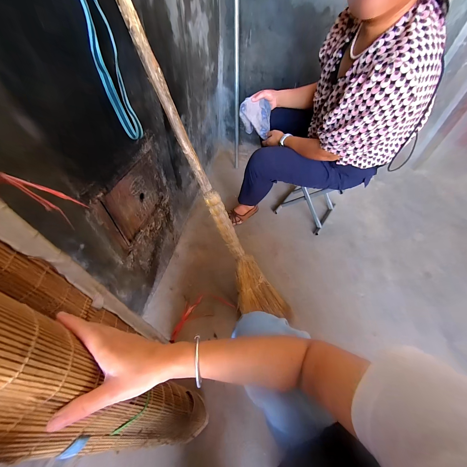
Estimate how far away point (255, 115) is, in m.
0.892
